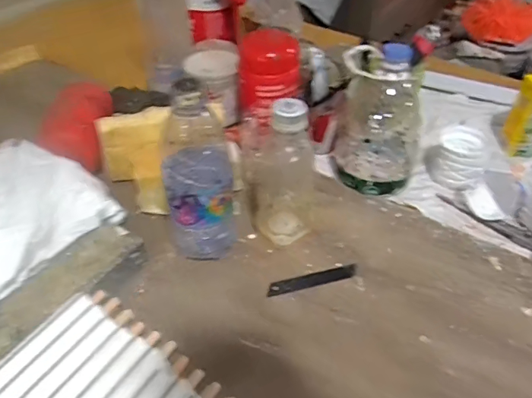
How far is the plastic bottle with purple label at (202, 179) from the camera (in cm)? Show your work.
Edge pixels: (184, 77), (210, 259)
Actual size ≈ 17.8 cm
Size in the image = √((210 - 184)² + (259 - 77)²) = 184 px
Focal length ≈ 460 px
Distance from the camera = focal length × actual size / size in the image = 460 × 17.8 / 184 = 44.5 cm
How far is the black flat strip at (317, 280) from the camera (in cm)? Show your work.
Edge pixels: (268, 290), (355, 270)
Actual size ≈ 9.5 cm
Size in the image = √((355 - 268)² + (290 - 270)²) = 89 px
Distance from the camera = focal length × actual size / size in the image = 460 × 9.5 / 89 = 49.1 cm
